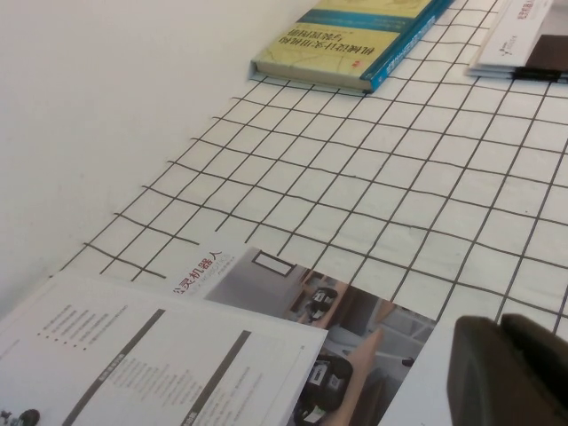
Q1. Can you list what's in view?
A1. I can see a yellow and blue book, some printed brochures or leaflets, a white surface with a black grid, and a dark gripper part at the lower right.

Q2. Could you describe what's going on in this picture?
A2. Printed material is spread out on a white surface marked with a black grid, with a plain pale area at the left. Brochures lie at the lower left and upper right, and a book with Chinese writing sits at the top. A dark part, probably the gripper, pokes in at the lower right corner.

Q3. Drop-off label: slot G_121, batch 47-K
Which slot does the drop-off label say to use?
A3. The label says to use slot G_121.

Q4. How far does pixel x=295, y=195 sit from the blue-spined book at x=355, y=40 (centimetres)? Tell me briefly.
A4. About 29.3 cm.

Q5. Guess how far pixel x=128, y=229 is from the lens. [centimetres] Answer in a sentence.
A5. I'd say 58.2 cm.

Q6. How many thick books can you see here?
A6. There is one thick book, near the top of the photo.

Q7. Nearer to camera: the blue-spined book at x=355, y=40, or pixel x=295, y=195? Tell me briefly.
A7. Pixel x=295, y=195.

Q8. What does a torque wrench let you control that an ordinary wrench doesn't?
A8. It lets you control how much turning force is applied when tightening a bolt or nut.

